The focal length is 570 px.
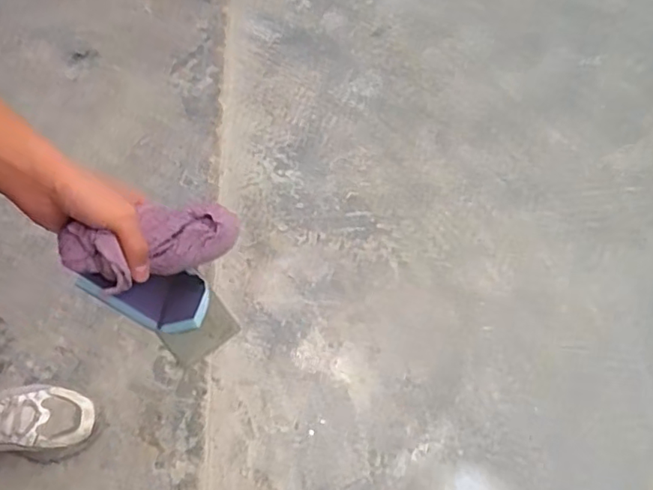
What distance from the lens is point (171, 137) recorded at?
1.102 metres

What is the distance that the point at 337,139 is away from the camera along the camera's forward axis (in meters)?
1.125

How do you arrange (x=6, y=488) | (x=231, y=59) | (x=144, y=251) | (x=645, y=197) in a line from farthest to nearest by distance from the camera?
(x=231, y=59) → (x=645, y=197) → (x=6, y=488) → (x=144, y=251)

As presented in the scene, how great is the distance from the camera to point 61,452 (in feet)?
2.744

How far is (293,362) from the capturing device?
926 mm

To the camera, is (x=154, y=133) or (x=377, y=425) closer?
(x=377, y=425)

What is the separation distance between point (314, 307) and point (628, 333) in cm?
51.4

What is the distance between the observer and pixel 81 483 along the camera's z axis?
82.7 centimetres

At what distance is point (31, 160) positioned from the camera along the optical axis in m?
0.426

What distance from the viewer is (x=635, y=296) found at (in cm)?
93.7

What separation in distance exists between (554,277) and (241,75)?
752mm

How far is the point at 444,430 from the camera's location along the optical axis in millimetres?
866

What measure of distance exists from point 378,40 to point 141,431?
2.968 ft

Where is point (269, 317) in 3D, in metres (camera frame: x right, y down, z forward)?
(-0.096, 0.122, 0.966)

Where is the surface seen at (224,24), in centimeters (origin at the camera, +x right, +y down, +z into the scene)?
(-22.2, -48.0, 124.8)

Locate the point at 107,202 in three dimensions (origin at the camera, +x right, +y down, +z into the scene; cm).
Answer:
(-17.3, -3.3, 45.7)

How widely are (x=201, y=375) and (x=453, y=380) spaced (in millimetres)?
399

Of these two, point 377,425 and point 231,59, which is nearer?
point 377,425

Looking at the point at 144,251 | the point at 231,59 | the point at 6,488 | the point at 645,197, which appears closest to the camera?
the point at 144,251

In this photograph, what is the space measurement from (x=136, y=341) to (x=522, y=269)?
0.660m

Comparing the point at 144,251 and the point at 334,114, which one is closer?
the point at 144,251

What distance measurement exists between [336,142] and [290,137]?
9.6 cm

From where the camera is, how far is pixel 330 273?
1003 millimetres
